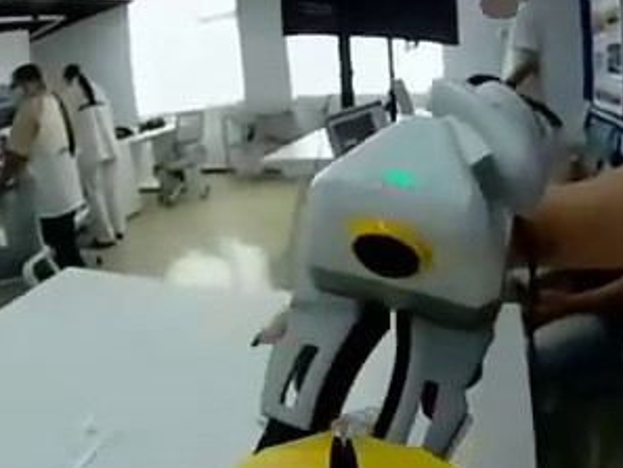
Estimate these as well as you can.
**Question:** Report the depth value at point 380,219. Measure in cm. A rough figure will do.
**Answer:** Roughly 14 centimeters.

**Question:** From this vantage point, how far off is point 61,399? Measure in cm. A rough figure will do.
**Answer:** Its depth is about 64 centimeters.

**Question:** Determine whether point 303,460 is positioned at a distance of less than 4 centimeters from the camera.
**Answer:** No.

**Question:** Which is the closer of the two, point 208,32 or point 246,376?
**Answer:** I'd say point 246,376.

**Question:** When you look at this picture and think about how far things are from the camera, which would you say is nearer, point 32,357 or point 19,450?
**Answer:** point 19,450

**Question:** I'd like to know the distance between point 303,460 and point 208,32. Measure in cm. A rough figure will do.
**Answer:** Approximately 564 centimeters.

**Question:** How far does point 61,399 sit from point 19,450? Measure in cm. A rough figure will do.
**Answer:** I'd say 13 centimeters.

